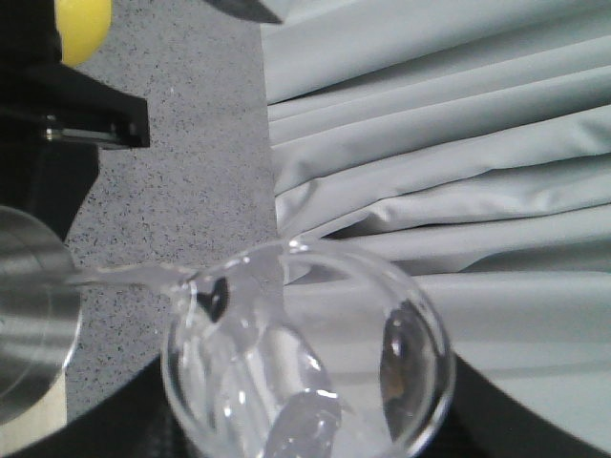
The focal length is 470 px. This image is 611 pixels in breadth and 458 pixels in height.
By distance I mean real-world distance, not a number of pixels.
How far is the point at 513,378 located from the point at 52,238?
1.704 ft

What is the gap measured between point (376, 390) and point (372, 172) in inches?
18.10

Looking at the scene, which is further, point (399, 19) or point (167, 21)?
point (399, 19)

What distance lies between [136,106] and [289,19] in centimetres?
48.3

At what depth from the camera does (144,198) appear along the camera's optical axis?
0.364m

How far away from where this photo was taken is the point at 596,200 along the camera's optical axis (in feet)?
1.493

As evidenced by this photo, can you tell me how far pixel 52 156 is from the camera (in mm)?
122

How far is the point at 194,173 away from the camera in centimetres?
43.2

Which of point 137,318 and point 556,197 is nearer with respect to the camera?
point 137,318

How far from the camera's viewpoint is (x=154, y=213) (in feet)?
1.220

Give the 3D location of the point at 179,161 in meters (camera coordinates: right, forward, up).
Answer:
(-0.114, 0.413, 0.051)

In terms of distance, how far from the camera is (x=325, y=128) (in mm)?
570

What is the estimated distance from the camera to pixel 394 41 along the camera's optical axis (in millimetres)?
548

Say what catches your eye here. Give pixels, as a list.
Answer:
- clear glass beaker (305, 354)

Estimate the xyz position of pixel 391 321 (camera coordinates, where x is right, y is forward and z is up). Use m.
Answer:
(0.020, 0.112, -0.025)

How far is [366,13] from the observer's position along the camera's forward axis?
1.847 ft

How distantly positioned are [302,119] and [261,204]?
12.2 cm

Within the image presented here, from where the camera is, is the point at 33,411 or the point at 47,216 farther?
the point at 33,411
